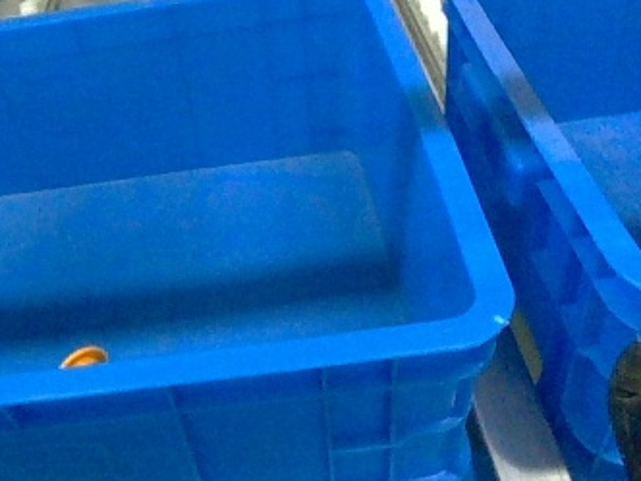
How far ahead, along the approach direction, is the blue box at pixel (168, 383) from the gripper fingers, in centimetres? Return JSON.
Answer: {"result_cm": 15.2}
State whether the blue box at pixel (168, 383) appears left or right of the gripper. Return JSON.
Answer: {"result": "left"}
